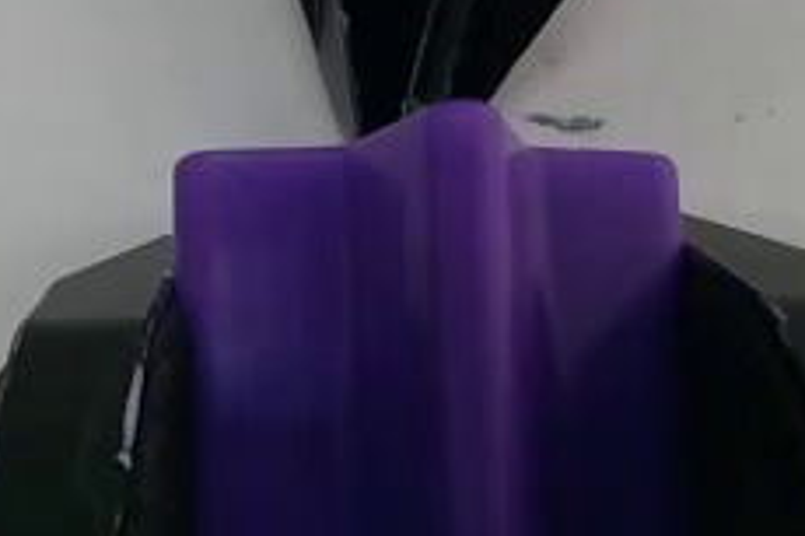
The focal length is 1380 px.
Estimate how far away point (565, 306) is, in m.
0.082
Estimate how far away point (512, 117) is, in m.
0.107
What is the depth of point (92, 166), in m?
0.105
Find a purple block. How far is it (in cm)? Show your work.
Position in the image: (435, 380)
Edges: (195, 382), (678, 357)
Apparent span = sqrt((678 - 195)**2 + (382 - 357)**2) = 484 px
Physical span ~ 2.9 cm
Depth = focal length * physical span / apparent span = 1380 * 2.9 / 484 = 8.3 cm
